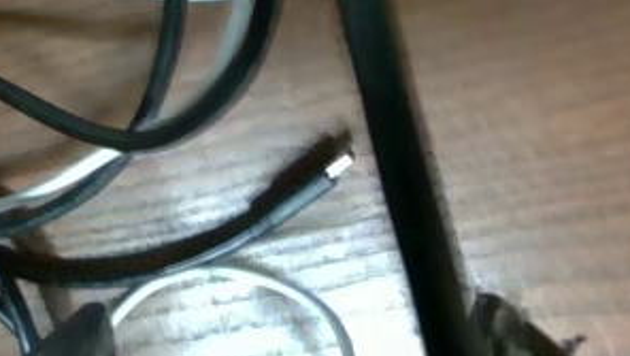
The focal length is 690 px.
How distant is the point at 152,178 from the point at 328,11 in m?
0.062

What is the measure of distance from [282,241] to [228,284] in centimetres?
1.9

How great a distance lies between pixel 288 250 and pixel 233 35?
0.188 ft

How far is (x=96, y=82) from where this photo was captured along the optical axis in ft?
0.564

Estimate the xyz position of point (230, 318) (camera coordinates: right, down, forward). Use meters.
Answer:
(-0.023, 0.037, 0.187)

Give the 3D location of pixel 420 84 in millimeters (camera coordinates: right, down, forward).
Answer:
(26, -23, 170)

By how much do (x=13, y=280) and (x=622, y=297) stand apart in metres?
0.158

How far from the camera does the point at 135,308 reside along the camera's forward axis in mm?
187

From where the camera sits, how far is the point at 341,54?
0.169 m

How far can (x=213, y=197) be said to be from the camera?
17.9cm

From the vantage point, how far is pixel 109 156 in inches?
6.80

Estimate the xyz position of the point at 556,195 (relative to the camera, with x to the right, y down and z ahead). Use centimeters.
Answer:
(6.0, 0.4, 17.6)

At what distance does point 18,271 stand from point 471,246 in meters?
0.118

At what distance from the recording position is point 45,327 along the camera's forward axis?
190 millimetres

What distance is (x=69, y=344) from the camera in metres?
0.083

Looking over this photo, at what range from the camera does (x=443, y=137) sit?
0.173 metres

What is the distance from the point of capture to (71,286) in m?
0.181

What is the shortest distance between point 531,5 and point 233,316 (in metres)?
0.109
